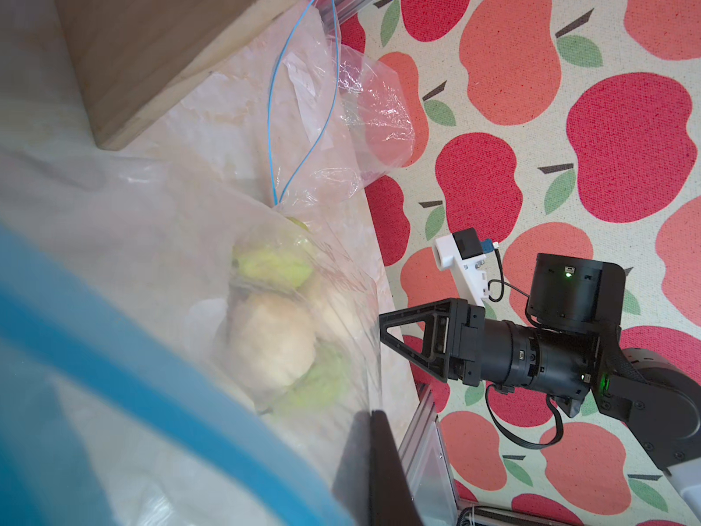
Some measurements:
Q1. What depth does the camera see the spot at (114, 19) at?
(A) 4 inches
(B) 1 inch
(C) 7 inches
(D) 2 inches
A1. (C) 7 inches

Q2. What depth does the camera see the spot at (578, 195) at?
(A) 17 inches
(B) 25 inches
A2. (A) 17 inches

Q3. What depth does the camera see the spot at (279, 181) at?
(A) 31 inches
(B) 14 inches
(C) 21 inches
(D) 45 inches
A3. (B) 14 inches

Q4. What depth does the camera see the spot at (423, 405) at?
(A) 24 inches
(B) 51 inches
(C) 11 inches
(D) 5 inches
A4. (A) 24 inches

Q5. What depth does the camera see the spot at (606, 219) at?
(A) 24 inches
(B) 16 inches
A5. (B) 16 inches

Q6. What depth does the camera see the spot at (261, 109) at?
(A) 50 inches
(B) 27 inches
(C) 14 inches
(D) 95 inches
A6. (C) 14 inches

